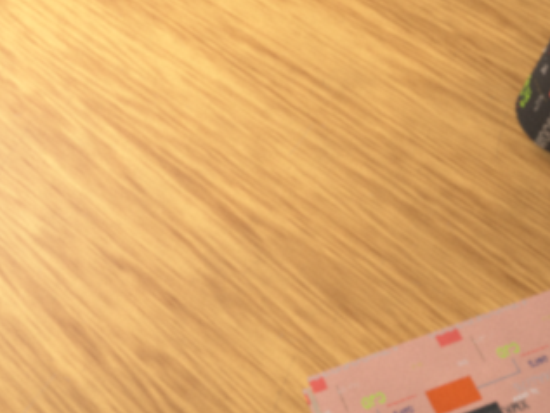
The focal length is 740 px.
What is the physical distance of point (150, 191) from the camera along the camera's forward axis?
444 millimetres

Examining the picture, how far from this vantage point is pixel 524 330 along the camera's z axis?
0.396 m

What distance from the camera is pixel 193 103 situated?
0.478m

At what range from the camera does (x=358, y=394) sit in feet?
1.221

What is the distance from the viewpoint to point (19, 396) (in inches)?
14.91

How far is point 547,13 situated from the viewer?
54.0 cm

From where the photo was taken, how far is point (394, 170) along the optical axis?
464mm

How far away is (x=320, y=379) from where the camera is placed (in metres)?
0.374

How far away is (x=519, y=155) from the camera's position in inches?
18.78
